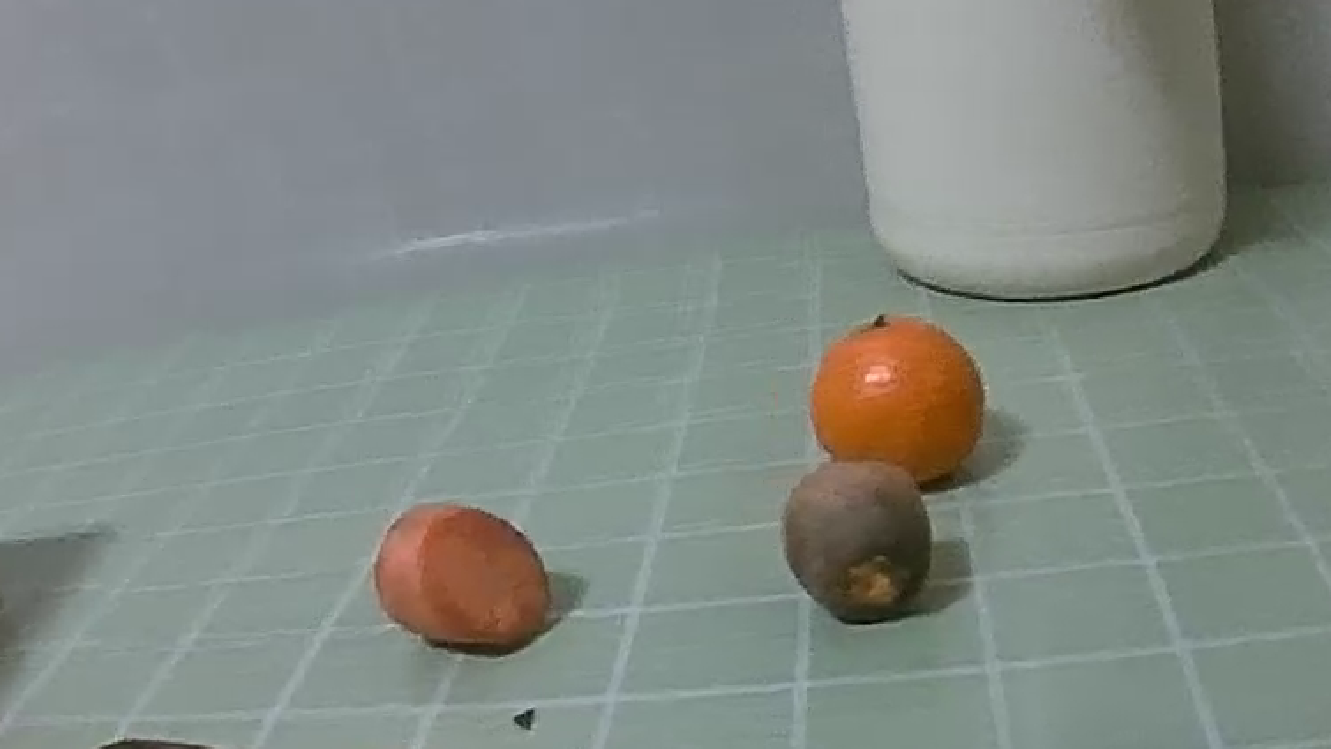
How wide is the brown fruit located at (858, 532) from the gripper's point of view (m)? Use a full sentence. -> The physical width of the brown fruit located at (858, 532) comes out to 0.03m.
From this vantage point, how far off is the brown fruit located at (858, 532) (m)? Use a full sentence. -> The brown fruit located at (858, 532) appears at a camera distance of 0.25m.
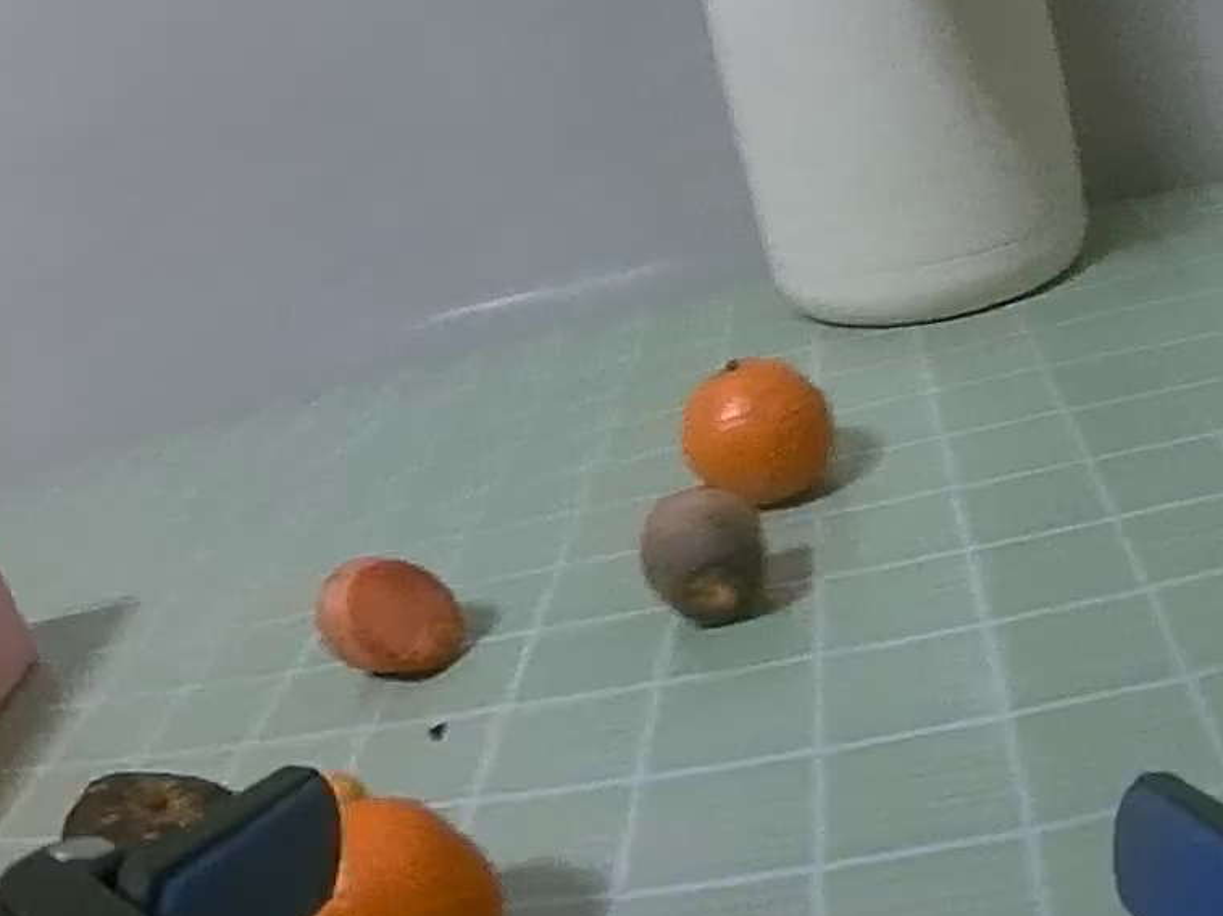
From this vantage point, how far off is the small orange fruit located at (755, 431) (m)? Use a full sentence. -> The small orange fruit located at (755, 431) appears at a camera distance of 0.32m.
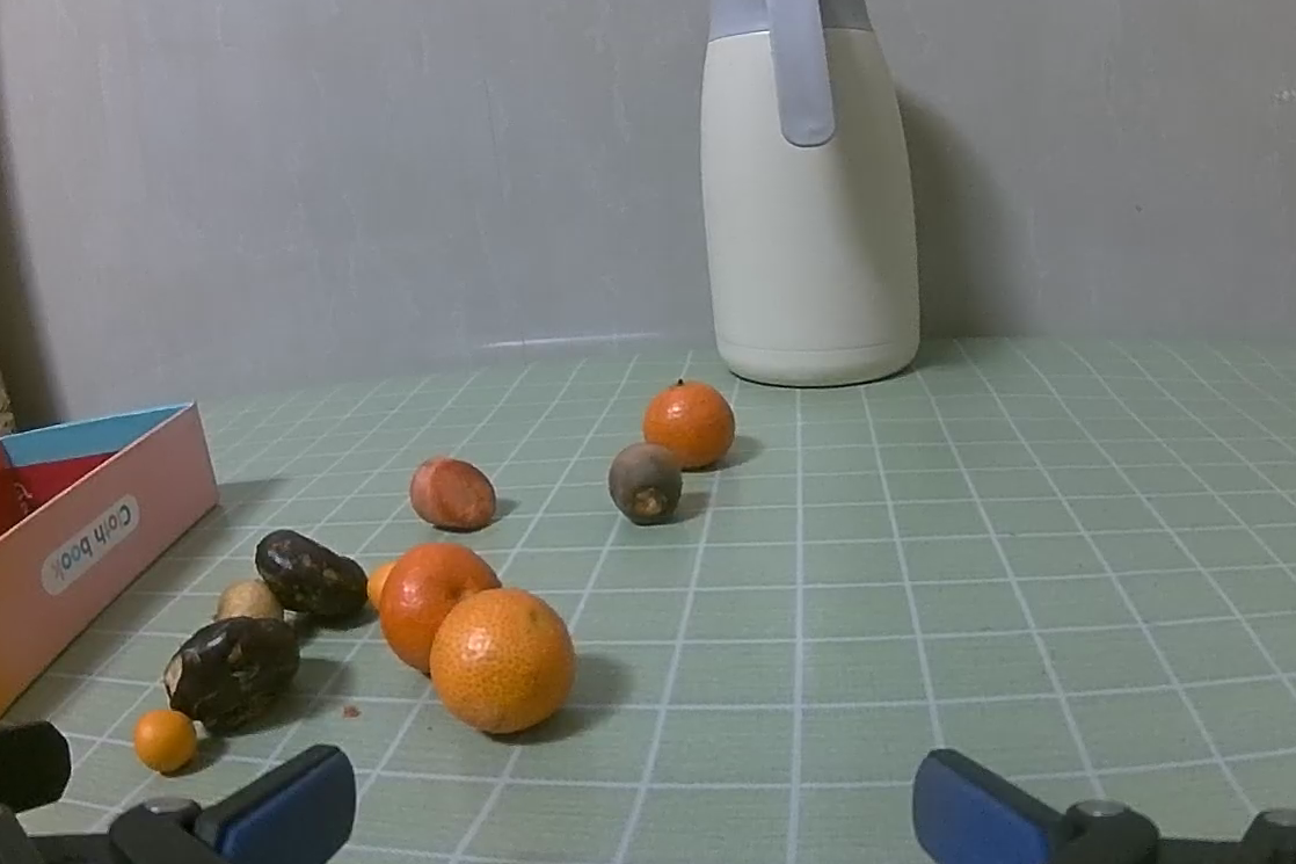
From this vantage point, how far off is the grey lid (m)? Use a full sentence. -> The grey lid appears at a camera distance of 0.41m.
